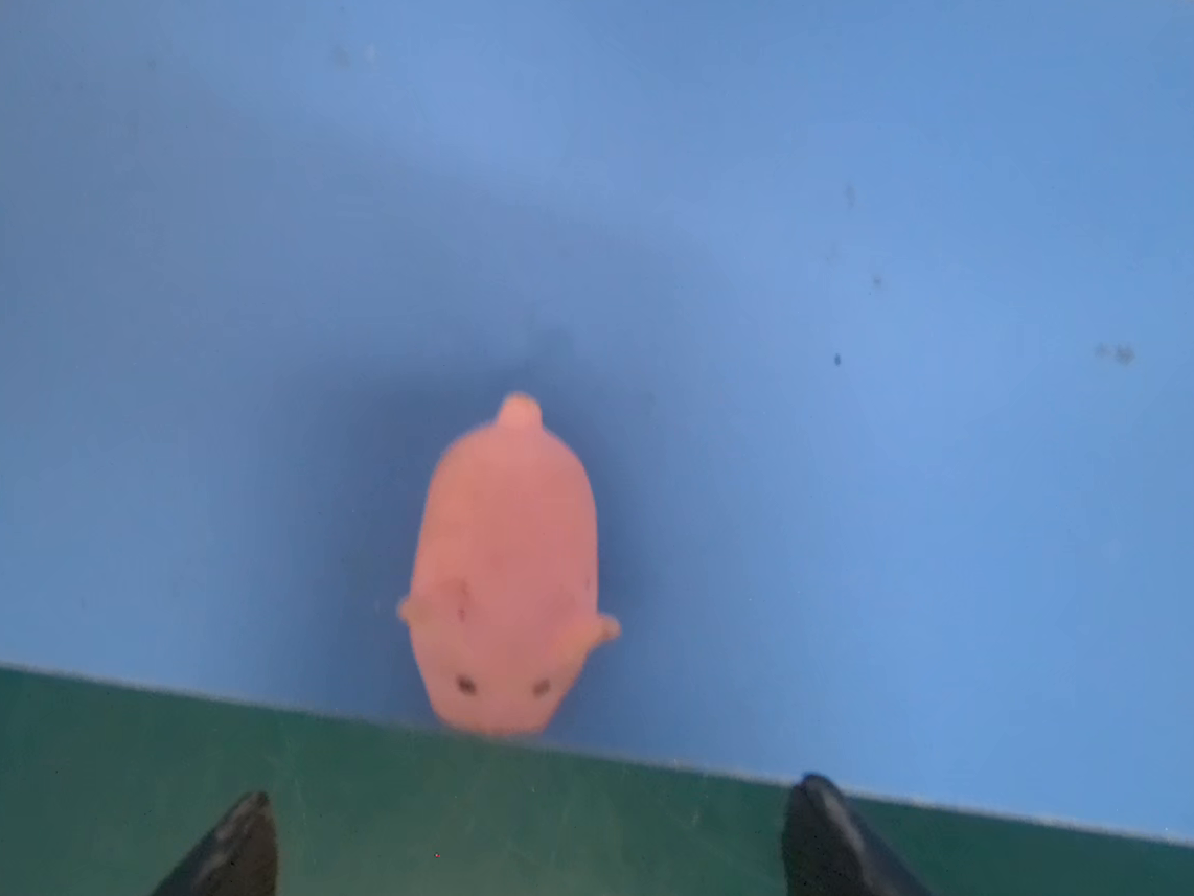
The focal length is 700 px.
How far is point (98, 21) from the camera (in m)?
0.148
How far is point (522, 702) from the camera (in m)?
0.106
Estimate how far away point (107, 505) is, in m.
0.124
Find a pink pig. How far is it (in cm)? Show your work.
Pixel: (502, 617)
Endpoints: (411, 586), (596, 548)
Size in pixels = sqrt((596 - 411)**2 + (586 - 548)**2) = 189 px
True size ~ 2.9 cm
Distance from the camera = focal length * true size / size in pixels = 700 * 2.9 / 189 = 10.7 cm
